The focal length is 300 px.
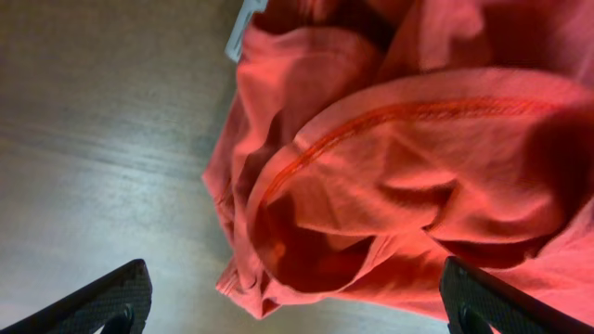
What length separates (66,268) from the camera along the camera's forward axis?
0.27 metres

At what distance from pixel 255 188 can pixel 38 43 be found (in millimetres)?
138

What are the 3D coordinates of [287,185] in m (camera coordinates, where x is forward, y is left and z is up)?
(0.135, 0.005, -0.008)

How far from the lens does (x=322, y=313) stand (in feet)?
0.84

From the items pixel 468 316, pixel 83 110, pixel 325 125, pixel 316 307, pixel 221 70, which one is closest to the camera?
pixel 468 316

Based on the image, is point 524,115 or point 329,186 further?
point 329,186

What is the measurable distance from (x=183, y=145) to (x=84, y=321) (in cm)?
12.3

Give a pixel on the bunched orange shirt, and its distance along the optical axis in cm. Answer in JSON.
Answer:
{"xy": [399, 139], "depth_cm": 10.7}

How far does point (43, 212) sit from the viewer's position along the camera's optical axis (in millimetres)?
228

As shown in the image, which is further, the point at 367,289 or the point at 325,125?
the point at 367,289

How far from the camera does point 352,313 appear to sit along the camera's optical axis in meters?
0.25

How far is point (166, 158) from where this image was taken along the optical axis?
0.19 metres

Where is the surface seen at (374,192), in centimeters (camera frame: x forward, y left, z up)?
(12.0, -3.1, -1.0)

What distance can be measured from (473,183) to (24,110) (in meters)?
0.24

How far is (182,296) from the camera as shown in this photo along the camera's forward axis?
0.27 meters

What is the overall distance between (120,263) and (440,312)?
0.25 metres

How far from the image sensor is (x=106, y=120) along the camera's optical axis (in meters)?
0.18

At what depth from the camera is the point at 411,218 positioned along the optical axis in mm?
123
